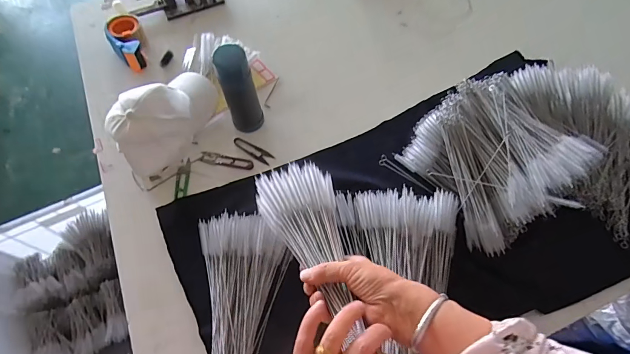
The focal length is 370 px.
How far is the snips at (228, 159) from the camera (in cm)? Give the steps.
Endpoints: (198, 157), (253, 166)
Physical span ~ 12.0 cm
Span in pixels = sqrt((253 - 198)**2 + (166 - 157)**2) = 56 px
Depth = focal length * physical span / span in pixels = 370 * 12.0 / 56 = 79.3 cm
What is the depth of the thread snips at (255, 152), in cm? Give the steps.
Endpoints: (234, 138), (274, 159)
Physical span ~ 9.6 cm
Span in pixels = sqrt((274 - 234)**2 + (159 - 138)**2) = 45 px
Depth = focal length * physical span / span in pixels = 370 * 9.6 / 45 = 78.9 cm
